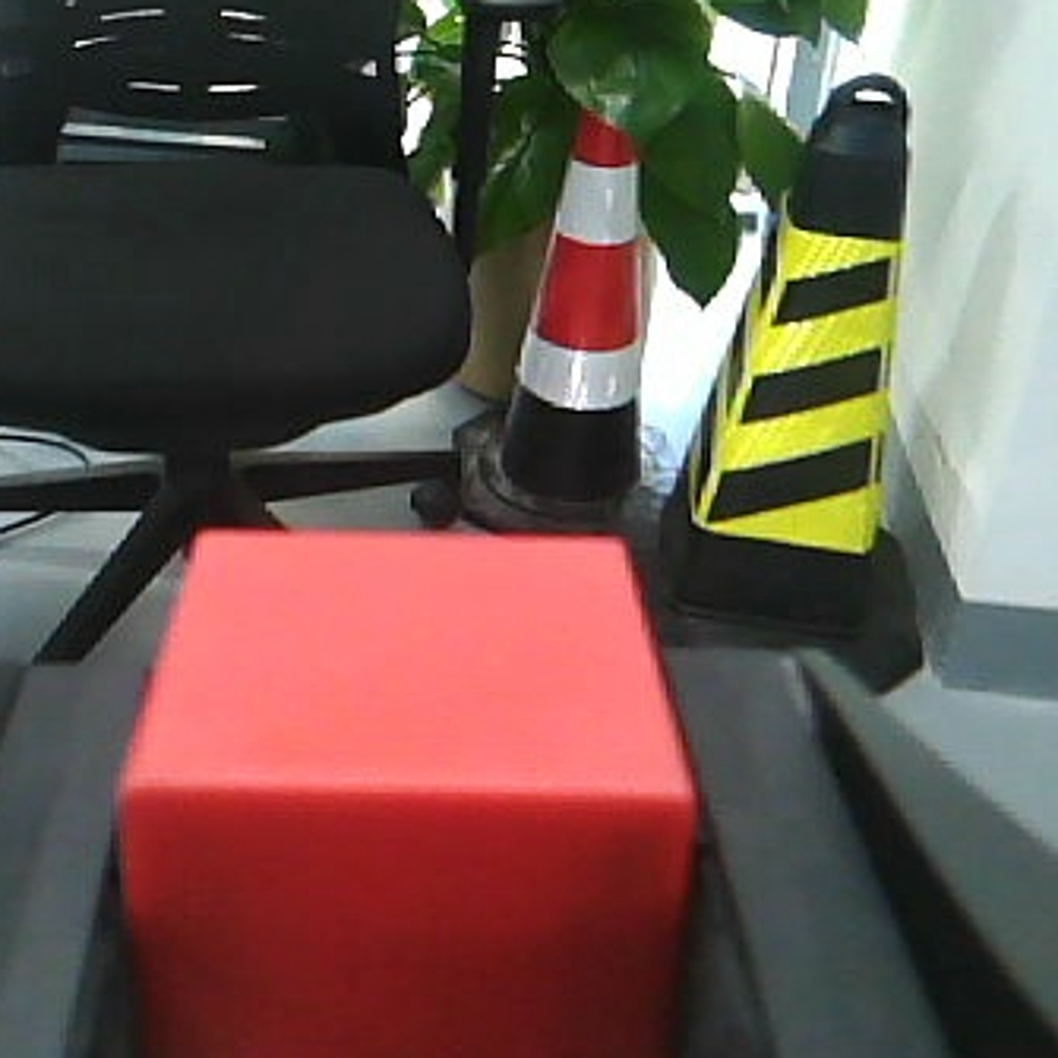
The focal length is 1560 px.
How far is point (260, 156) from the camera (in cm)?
170.3
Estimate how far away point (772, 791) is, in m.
0.086
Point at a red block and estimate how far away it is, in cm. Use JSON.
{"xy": [408, 791], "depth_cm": 8.2}
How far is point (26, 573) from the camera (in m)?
1.732
